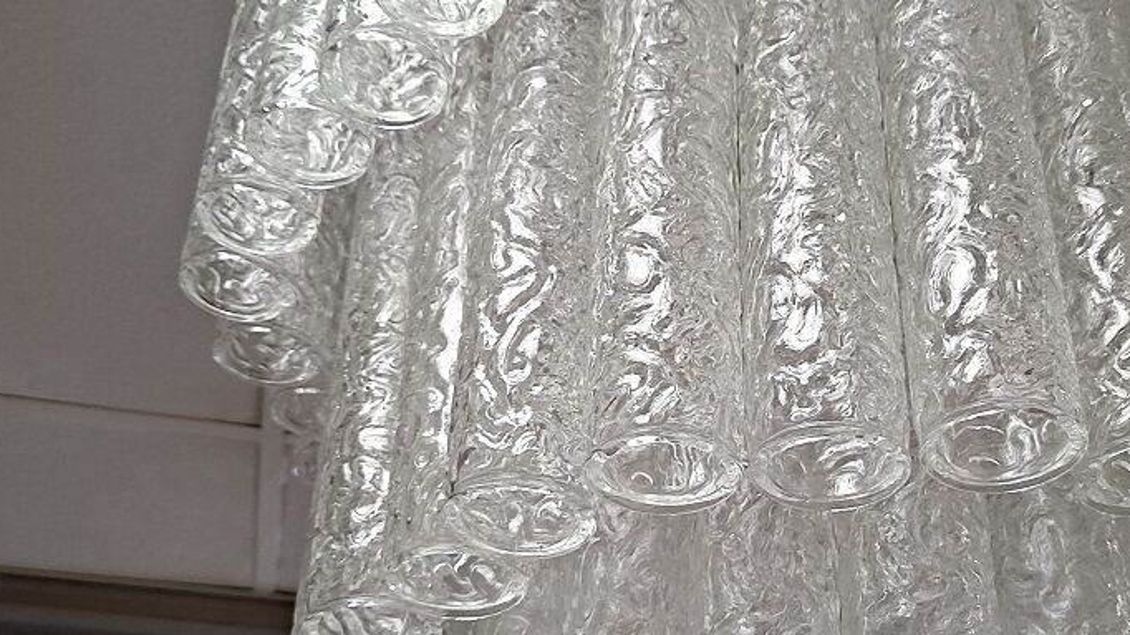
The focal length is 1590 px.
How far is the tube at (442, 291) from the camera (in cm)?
65.5
